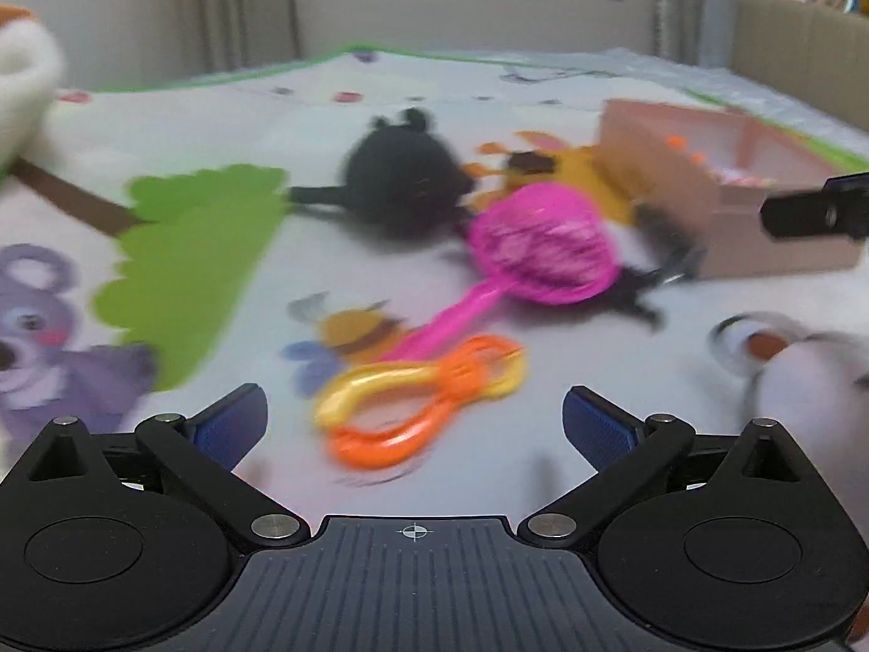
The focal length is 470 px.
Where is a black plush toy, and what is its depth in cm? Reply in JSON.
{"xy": [405, 181], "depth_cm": 27.3}
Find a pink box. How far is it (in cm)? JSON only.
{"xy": [719, 213], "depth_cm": 23.7}
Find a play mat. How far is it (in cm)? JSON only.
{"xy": [180, 232], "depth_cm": 29.9}
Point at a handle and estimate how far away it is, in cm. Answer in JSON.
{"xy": [452, 319], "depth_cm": 22.0}
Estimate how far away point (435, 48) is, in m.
1.939
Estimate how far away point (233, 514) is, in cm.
6.1
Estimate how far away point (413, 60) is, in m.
0.815
